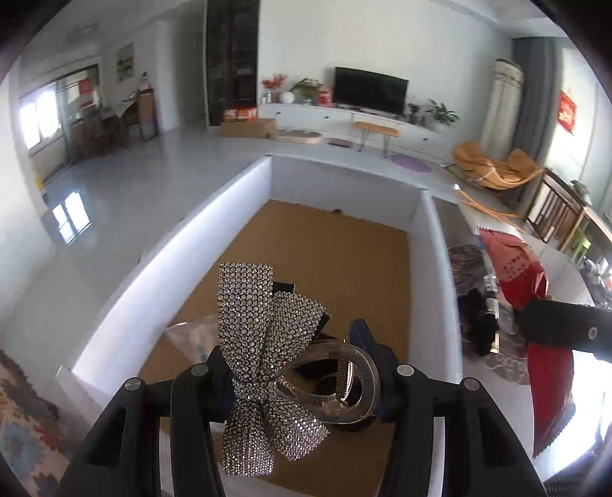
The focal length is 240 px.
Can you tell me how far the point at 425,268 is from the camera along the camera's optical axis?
0.279m

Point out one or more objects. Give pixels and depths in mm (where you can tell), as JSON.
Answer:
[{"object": "rhinestone bow hair clip", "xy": [264, 337], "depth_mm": 81}, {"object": "brown floor", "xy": [329, 252], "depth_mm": 380}, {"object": "clear plastic bag", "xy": [191, 337]}]

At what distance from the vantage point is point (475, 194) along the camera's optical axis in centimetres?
191.2

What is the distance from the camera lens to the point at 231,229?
374 millimetres

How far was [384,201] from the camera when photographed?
0.415 metres

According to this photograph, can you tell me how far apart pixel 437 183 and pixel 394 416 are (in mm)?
2447

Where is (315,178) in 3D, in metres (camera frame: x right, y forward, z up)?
(0.030, 0.434, 0.166)

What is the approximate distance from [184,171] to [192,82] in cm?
266.8

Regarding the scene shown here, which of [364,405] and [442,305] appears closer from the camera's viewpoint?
[364,405]

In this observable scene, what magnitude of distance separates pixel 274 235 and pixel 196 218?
15.5cm

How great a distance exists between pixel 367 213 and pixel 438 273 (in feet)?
0.802

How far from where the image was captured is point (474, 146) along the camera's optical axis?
1.674 m

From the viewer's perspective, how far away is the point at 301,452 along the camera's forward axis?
6.7 cm

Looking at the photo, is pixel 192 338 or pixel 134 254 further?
pixel 134 254

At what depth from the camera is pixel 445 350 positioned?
0.162m

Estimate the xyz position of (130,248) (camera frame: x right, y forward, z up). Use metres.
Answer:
(-1.126, 1.262, 0.104)

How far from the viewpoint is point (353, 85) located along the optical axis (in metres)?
2.212

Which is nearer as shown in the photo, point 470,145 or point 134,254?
point 134,254
